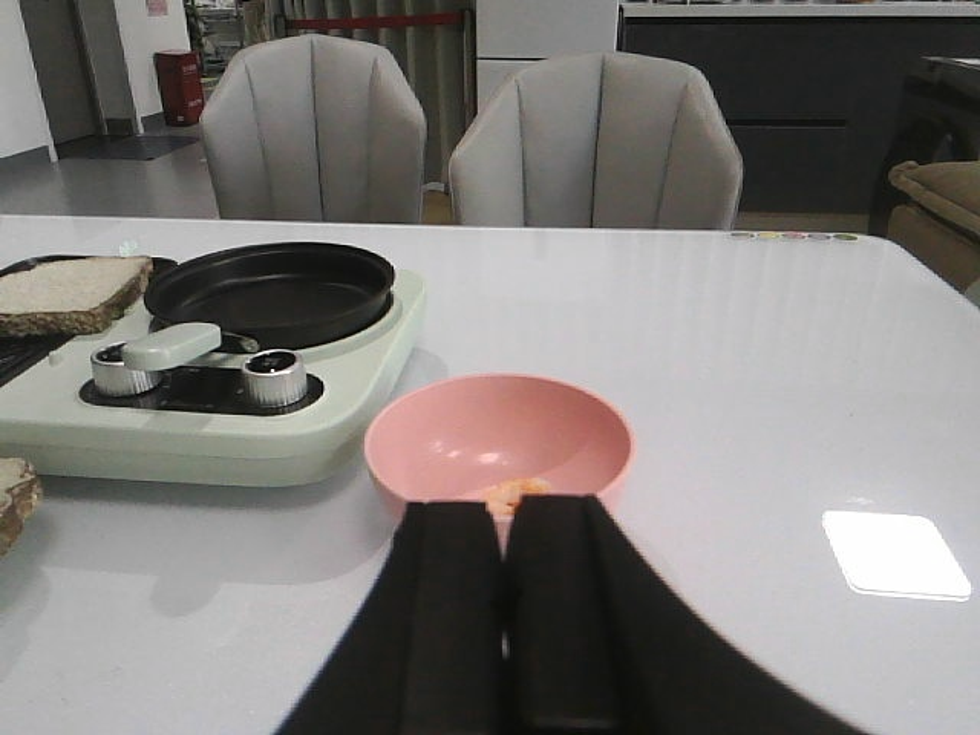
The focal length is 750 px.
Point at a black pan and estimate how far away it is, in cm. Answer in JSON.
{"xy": [280, 294], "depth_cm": 55.6}
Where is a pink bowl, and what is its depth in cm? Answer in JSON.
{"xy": [457, 437], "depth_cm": 42.0}
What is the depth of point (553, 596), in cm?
9.1
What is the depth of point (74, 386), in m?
0.422
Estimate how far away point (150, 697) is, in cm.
30.8
